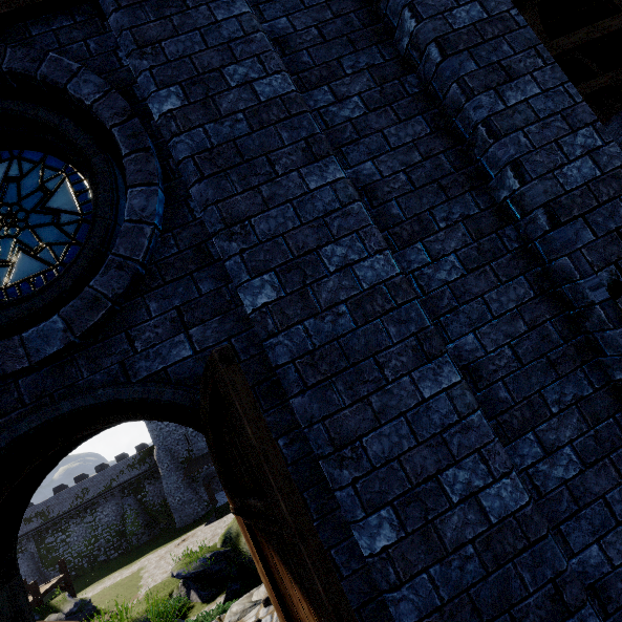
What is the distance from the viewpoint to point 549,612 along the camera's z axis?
1.79 meters

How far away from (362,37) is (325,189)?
1674mm

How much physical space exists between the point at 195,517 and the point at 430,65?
48.6 meters

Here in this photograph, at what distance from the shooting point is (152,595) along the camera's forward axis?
17.7 meters

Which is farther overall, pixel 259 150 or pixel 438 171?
pixel 438 171

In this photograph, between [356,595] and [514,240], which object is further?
[514,240]

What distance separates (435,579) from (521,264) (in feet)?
6.92

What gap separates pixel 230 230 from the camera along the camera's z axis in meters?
2.11

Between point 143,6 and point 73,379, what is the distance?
2.68 metres

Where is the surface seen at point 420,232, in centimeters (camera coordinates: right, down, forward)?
(81, -59, 250)

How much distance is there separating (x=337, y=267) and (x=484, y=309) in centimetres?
115

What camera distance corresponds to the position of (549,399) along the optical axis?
2.31 m

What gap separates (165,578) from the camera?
87.6 feet

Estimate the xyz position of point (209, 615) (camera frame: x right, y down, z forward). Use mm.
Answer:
(-3614, 10803, 11968)

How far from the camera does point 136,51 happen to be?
233cm

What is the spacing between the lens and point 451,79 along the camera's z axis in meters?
2.49

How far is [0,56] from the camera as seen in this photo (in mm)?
2565

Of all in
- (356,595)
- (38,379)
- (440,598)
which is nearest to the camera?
(440,598)

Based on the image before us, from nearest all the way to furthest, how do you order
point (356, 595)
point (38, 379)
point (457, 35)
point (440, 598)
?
1. point (440, 598)
2. point (356, 595)
3. point (38, 379)
4. point (457, 35)

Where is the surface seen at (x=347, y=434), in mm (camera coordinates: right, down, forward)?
(208, 702, 1909)

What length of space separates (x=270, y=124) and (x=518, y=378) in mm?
2441

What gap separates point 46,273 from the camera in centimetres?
260

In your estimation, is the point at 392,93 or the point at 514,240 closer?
the point at 514,240
